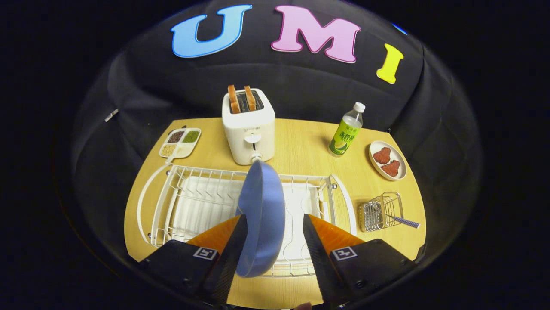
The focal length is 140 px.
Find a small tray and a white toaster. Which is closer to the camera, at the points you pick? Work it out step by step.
Small tray: pixel (181, 143), depth ≈ 41.8 cm
White toaster: pixel (249, 128), depth ≈ 29.2 cm
Compare the depths: 29.2 < 41.8
Answer: white toaster
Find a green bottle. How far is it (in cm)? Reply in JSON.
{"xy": [345, 130], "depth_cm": 36.7}
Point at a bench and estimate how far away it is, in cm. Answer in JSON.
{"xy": [300, 146], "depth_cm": 47.9}
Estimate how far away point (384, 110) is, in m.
0.621
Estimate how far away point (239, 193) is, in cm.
33.2
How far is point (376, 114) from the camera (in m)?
0.649
